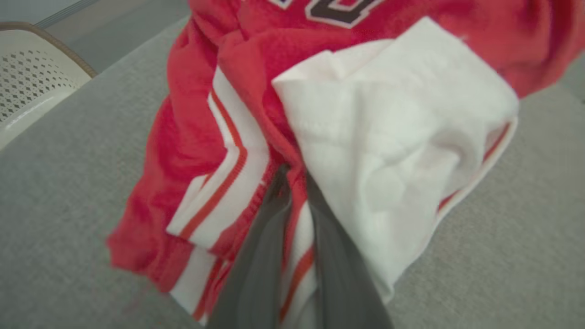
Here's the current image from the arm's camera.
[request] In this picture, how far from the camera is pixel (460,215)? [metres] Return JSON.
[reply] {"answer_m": 0.114}
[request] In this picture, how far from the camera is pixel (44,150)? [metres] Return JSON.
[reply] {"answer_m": 0.103}
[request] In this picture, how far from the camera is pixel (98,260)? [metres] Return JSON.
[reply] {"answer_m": 0.088}
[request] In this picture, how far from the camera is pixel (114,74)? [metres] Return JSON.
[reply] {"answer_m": 0.125}
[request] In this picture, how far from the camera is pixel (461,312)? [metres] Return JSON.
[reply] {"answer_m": 0.098}
